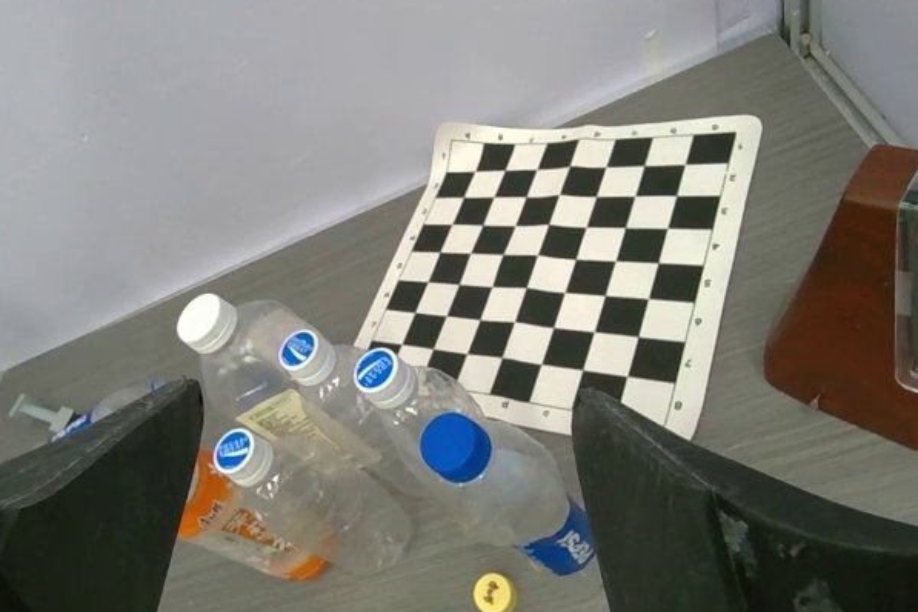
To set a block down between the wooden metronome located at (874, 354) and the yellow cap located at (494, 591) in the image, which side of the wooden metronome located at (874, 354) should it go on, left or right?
left
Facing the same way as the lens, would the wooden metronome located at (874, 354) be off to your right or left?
right
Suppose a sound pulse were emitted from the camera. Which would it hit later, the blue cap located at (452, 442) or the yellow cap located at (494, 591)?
the yellow cap
